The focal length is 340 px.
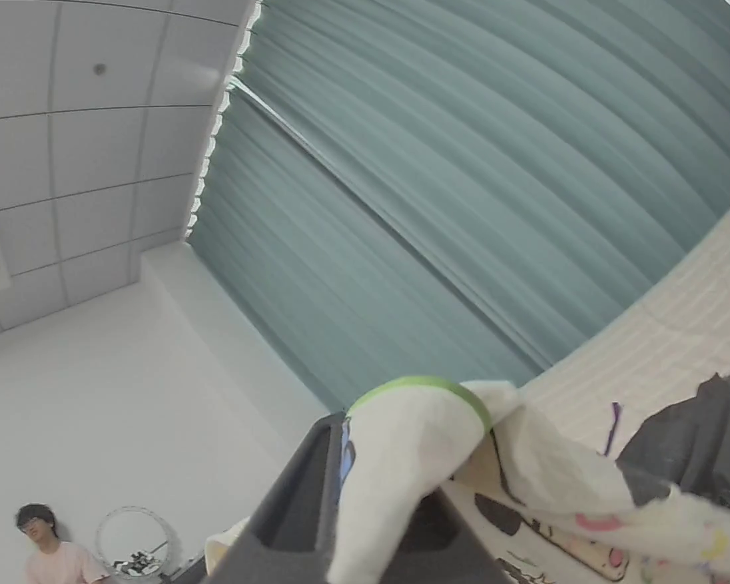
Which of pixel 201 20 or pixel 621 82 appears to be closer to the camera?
pixel 621 82

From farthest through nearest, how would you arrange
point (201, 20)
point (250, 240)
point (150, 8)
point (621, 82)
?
point (250, 240) → point (201, 20) → point (150, 8) → point (621, 82)

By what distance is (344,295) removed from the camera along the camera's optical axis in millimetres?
2180

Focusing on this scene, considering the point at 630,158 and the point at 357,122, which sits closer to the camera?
the point at 630,158

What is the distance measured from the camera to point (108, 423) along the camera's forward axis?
209.6cm

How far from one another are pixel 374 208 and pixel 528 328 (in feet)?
3.22

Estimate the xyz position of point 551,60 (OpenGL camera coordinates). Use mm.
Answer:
(770, 898, -1097)

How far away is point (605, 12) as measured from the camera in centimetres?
90.7

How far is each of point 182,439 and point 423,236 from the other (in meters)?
2.25

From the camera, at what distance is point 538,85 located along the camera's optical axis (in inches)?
45.99

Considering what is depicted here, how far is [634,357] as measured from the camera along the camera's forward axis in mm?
839

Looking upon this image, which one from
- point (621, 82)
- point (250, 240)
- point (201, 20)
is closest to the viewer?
point (621, 82)

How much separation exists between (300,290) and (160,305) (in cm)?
140.4

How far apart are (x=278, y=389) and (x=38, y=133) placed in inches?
91.30

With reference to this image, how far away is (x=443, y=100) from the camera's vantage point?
139.3cm

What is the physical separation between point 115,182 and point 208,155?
0.75 meters

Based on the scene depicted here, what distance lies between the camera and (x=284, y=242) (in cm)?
227.5

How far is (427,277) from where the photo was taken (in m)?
1.81

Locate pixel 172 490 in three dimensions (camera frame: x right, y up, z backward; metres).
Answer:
(-1.313, -1.436, -2.074)

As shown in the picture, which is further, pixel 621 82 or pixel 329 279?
pixel 329 279

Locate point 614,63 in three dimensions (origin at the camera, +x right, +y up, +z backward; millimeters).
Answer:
(992, 838, -983)

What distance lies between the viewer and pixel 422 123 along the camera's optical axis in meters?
1.49

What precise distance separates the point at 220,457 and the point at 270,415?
53.1cm
